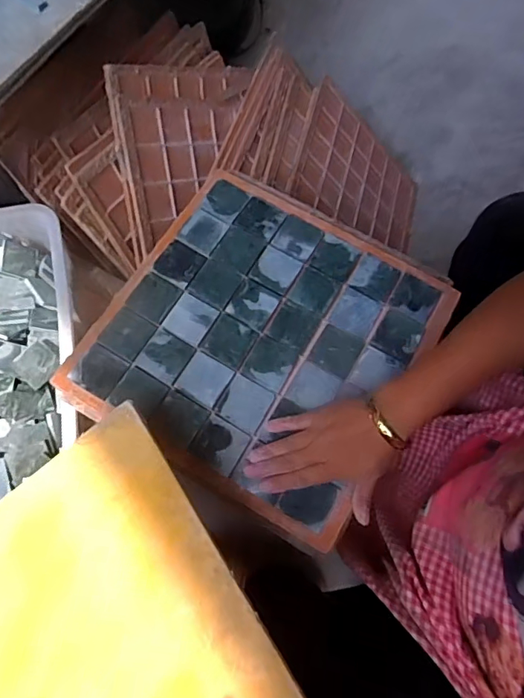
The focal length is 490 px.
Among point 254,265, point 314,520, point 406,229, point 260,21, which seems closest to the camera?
point 314,520

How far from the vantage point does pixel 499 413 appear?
506 mm

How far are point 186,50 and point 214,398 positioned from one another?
570 mm

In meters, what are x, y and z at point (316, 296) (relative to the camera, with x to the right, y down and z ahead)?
(0.063, -0.061, 0.570)

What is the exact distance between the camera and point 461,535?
42.7 centimetres

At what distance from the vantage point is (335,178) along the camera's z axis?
0.861 m

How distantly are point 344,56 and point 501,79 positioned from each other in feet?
1.277

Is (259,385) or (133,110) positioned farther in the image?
(133,110)

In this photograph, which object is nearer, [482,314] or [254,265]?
[482,314]

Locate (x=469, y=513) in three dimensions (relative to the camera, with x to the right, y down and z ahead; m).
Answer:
(0.182, 0.144, 0.431)

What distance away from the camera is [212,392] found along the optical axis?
538 millimetres

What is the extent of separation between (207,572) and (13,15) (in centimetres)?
62.6

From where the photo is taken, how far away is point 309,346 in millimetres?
551

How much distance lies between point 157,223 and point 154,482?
0.410m

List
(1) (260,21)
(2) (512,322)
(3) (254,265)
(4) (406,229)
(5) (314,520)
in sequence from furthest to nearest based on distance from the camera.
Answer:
(1) (260,21), (4) (406,229), (3) (254,265), (5) (314,520), (2) (512,322)

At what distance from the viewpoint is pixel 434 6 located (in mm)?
1297

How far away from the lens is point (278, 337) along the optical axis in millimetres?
555

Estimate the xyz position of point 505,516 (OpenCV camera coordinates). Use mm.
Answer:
(195, 134, 393)

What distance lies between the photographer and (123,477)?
0.455m

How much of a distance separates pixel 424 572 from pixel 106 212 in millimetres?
601

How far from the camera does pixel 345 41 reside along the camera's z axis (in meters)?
1.218

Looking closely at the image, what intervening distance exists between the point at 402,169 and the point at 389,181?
93 millimetres

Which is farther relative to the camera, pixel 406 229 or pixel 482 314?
pixel 406 229
